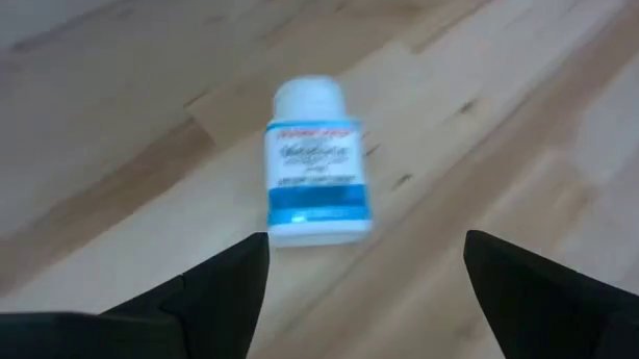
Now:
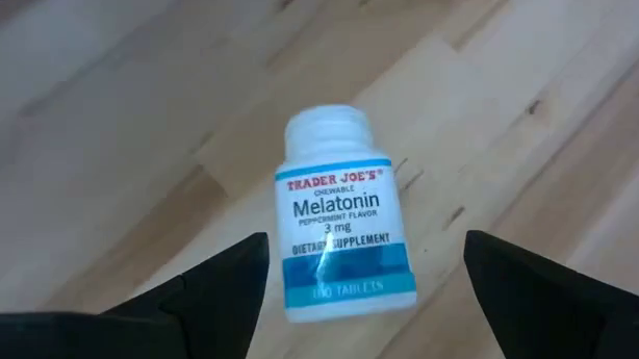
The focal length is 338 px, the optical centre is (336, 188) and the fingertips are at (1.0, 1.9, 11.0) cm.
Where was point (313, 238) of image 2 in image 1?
[295, 175]
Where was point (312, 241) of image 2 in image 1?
[294, 177]
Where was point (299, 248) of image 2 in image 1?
[283, 181]
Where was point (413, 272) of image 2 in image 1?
[369, 209]
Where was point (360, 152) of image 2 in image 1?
[336, 116]
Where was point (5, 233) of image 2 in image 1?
out of view
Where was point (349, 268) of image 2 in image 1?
[320, 199]
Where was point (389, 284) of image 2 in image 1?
[350, 212]
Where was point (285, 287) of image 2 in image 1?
[269, 210]
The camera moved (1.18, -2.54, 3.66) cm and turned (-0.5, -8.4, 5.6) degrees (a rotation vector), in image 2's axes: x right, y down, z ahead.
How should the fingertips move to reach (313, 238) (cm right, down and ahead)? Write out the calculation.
In image 1: (295, 175)
Lens distortion: small
Corrected for the turn = (295, 175) rotated by (0.5, 8.4, -5.6) degrees = (343, 174)
Parallax in y = 174 − 238 = -64 px
Pixels from centre = 174 − 188 = -14 px
Depth = (focal length × move down − pixels from centre × move ahead) ÷ parallax = (338 × (-2.54) − (-14) × 3.66) ÷ (-64) = (-858.52 − (-51.24)) ÷ (-64) = -807.28 ÷ (-64) = 12.6 cm
Right of the camera = (x − centre x) × depth ÷ focal length = (313 − 336) × 12.6 ÷ 338 = -0.9 cm
Down from the camera = (y − centre y) × depth ÷ focal length = (238 − 188) × 12.6 ÷ 338 = 1.9 cm
Offset = (right, down, depth) − fingertips = (-0.9, 1.9, 12.6) − (1.0, 1.9, 11.0) = (-1.9, 0.0, 1.6) cm
Between the fingers? no
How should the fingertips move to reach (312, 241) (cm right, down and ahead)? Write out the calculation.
In image 1: (294, 177)
Lens distortion: small
Corrected for the turn = (294, 177) rotated by (0.5, 8.4, -5.6) degrees = (343, 176)
Parallax in y = 176 − 241 = -65 px
Pixels from centre = 176 − 188 = -12 px
Depth = (focal length × move down − pixels from centre × move ahead) ÷ parallax = (338 × (-2.54) − (-12) × 3.66) ÷ (-65) = (-858.52 − (-43.92)) ÷ (-65) = -814.6 ÷ (-65) = 12.5 cm
Right of the camera = (x − centre x) × depth ÷ focal length = (312 − 336) × 12.5 ÷ 338 = -0.9 cm
Down from the camera = (y − centre y) × depth ÷ focal length = (241 − 188) × 12.5 ÷ 338 = 2.0 cm
Offset = (right, down, depth) − fingertips = (-0.9, 2.0, 12.5) − (1.0, 1.9, 11.0) = (-1.9, 0.1, 1.5) cm
Between the fingers? maybe
